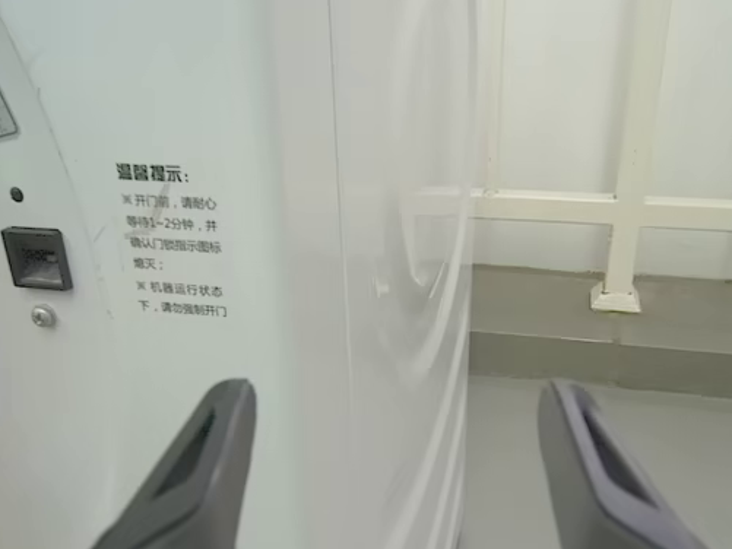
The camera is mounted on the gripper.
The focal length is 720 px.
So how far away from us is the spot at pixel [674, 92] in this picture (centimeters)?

approximately 96.8 centimeters

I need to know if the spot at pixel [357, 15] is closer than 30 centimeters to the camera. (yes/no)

yes

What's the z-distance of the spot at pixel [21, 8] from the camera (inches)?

approximately 7.3 inches

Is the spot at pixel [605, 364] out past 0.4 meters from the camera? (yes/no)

yes

